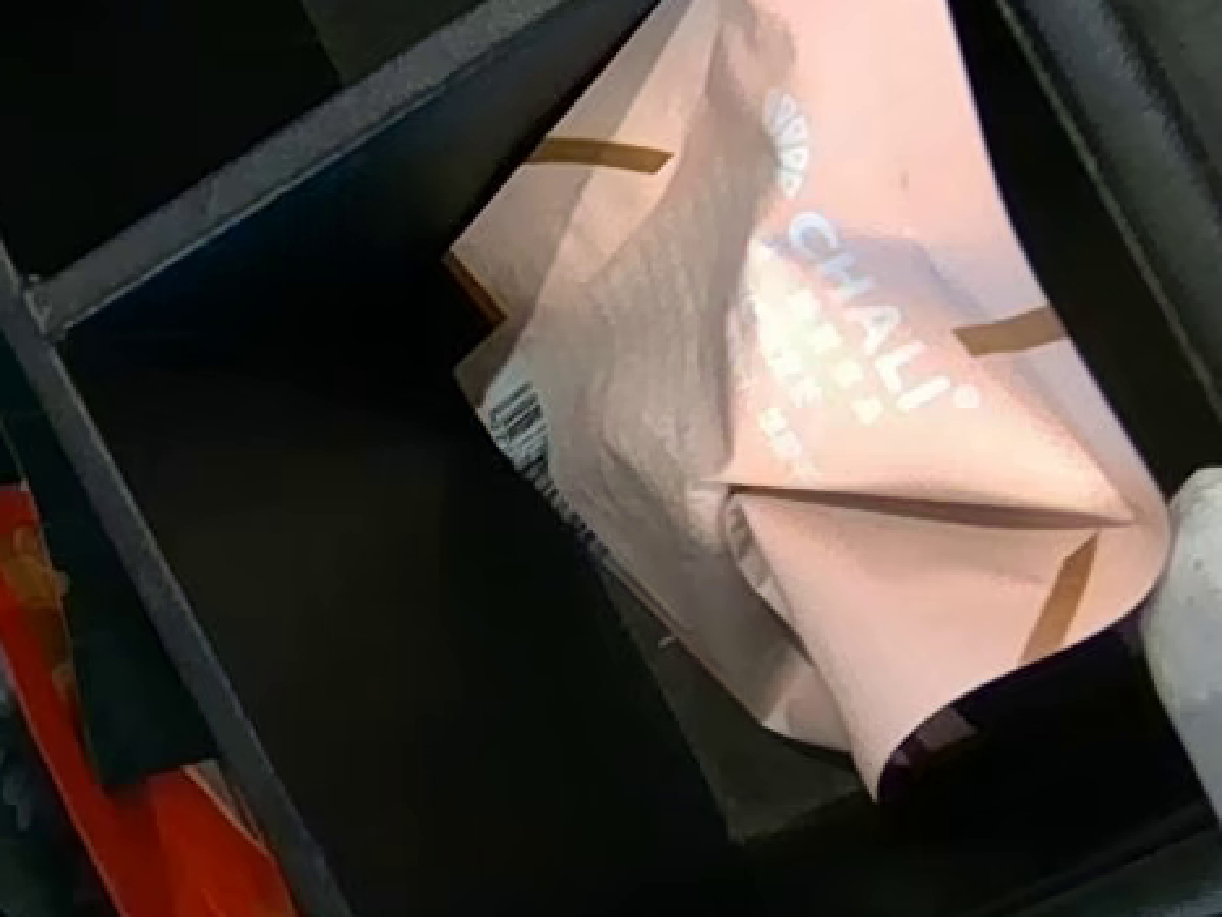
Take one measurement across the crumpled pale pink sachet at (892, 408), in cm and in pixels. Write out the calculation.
Physical size: about 5.7 cm
Edges: (647, 70), (1066, 647)
Apparent size = sqrt((1066 - 647)^2 + (647 - 70)^2) = 713 px
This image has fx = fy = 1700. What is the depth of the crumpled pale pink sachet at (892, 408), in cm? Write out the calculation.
Distance from the camera = focal length * physical size / apparent size = 1700 * 5.7 / 713 = 13.6 cm
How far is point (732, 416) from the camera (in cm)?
13.6
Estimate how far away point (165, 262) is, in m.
0.14
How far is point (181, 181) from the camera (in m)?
0.17
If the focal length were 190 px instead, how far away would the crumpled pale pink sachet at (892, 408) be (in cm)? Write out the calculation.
Distance from the camera = focal length * physical size / apparent size = 190 * 5.7 / 713 = 1.5 cm
